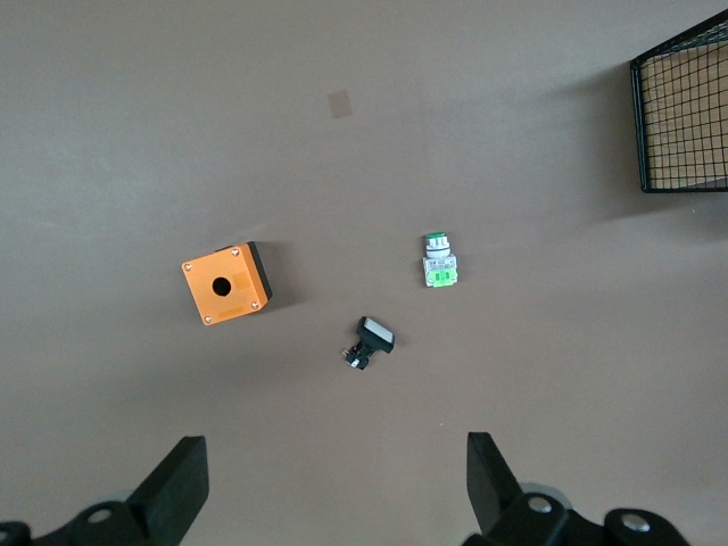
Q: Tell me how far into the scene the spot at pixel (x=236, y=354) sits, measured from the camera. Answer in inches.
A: 22.7 inches
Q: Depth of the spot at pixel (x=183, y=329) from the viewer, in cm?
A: 56.9 centimeters
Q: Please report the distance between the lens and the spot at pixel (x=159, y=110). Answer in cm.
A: 51.8 centimeters
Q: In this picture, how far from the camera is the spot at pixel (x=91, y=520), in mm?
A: 101 millimeters
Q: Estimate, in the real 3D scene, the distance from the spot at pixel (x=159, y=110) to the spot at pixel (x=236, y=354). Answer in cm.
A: 31.2 centimeters
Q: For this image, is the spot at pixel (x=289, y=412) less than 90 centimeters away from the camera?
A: Yes
